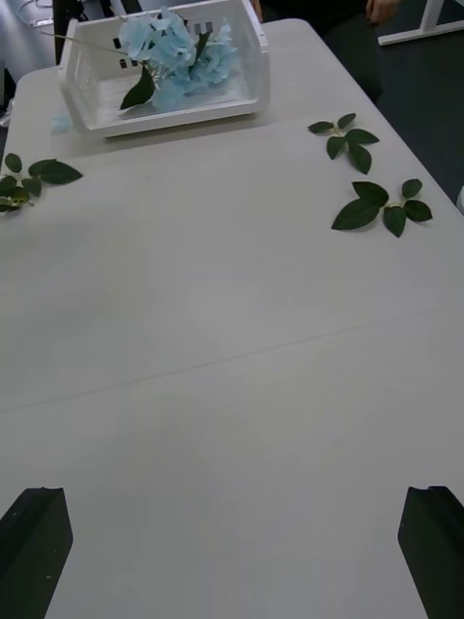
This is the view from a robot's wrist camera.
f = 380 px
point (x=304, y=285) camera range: 51 cm.
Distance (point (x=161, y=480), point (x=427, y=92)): 235 cm.
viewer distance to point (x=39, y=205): 65 cm.
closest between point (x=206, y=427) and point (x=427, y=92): Point (x=206, y=427).
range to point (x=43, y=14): 307 cm.
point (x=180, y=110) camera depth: 70 cm.
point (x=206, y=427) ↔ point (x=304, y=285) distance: 23 cm.
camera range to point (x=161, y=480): 40 cm.
